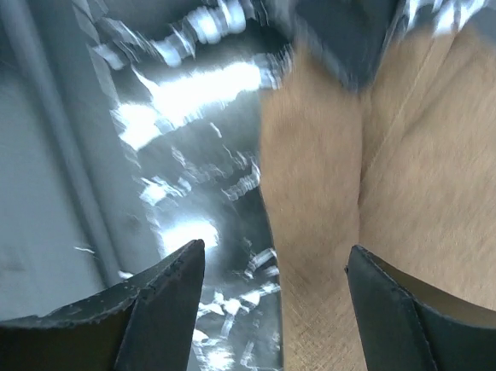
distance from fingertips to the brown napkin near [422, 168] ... 4.2 in
